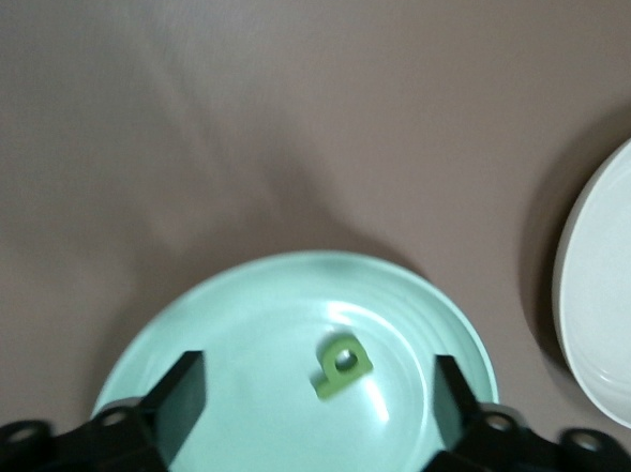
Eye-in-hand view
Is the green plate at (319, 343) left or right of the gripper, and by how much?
left by 0.3 cm
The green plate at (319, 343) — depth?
21.5 cm
